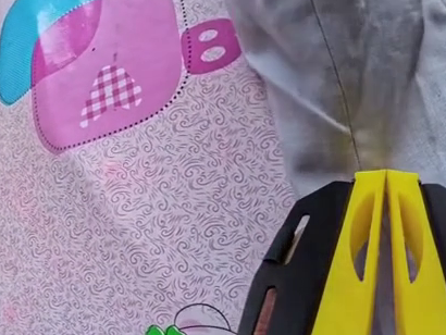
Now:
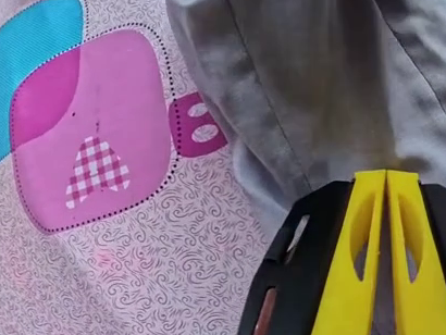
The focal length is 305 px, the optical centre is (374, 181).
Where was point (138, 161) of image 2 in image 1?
[151, 81]
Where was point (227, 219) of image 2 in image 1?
[230, 126]
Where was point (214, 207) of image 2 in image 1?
[218, 116]
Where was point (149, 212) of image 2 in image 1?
[157, 125]
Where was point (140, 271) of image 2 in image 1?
[144, 179]
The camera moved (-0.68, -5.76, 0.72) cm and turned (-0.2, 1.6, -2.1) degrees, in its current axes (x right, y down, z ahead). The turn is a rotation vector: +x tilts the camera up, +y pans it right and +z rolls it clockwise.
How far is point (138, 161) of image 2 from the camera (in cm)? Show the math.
Match in image 1: (151, 81)
Lens distortion: too large to triangulate
Depth ≈ 14.6 cm
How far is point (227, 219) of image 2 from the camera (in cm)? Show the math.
Match in image 1: (230, 126)
Lens distortion: too large to triangulate
Depth ≈ 15.8 cm
